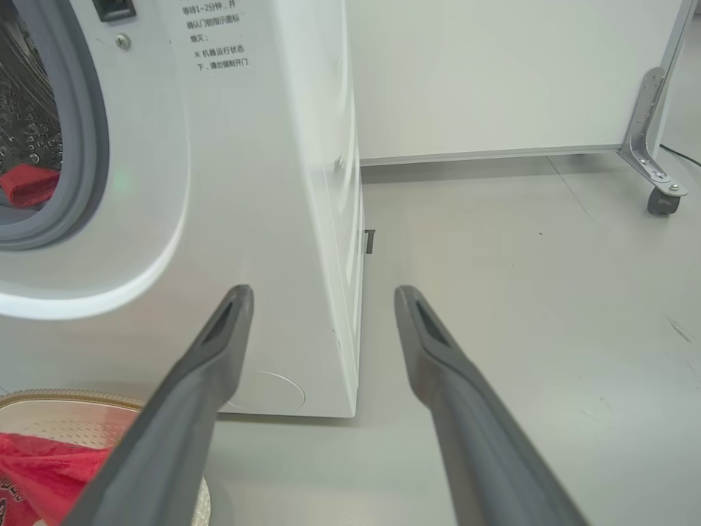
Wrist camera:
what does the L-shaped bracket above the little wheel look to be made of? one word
Metal
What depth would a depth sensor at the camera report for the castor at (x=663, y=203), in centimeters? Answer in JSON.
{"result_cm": 71.1}
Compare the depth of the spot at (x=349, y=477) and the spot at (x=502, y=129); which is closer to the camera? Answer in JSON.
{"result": "spot at (x=349, y=477)"}
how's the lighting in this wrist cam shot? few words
bright and fairly even
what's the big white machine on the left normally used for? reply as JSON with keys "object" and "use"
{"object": "washing machine", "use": "washing clothes"}
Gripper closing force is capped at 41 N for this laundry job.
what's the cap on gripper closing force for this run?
Gripper closing force is capped at 41 N.
